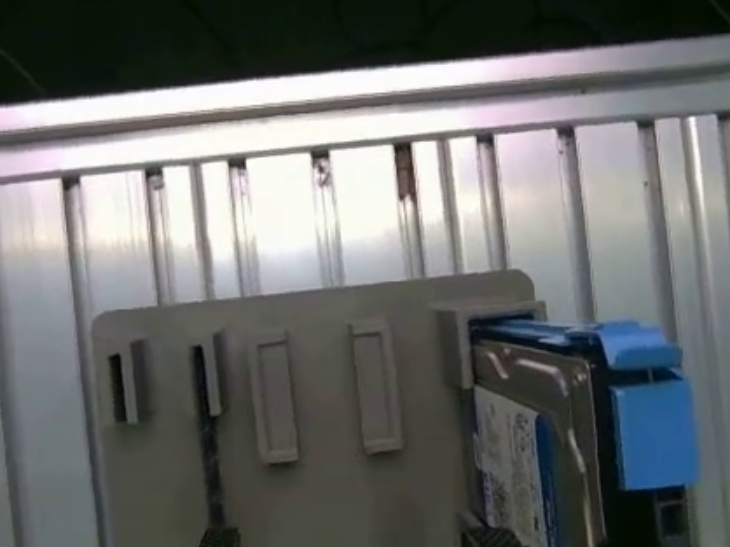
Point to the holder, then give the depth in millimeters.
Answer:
(313, 437), 317 millimeters

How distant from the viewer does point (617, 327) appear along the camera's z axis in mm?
184

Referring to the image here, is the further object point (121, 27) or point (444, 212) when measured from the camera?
point (121, 27)

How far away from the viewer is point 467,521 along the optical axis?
1.029ft

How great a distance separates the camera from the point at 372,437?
31.3 cm

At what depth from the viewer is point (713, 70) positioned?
35.4 centimetres

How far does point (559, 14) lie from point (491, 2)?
0.382ft

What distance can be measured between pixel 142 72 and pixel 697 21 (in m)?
0.936

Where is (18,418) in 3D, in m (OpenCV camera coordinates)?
(-0.164, 0.069, 0.314)

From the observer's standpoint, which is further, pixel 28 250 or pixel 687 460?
pixel 28 250

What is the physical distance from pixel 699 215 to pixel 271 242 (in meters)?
0.209

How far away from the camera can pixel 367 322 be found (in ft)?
1.031

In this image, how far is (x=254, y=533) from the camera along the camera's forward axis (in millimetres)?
314

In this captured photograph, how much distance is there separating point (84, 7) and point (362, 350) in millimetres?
1050

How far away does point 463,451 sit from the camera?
0.323m

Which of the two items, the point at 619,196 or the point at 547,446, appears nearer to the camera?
the point at 547,446

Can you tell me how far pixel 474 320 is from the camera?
0.292 meters

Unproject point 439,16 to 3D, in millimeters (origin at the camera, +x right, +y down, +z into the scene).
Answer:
(122, -428, 1176)

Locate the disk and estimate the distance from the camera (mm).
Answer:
(535,465), 228 mm
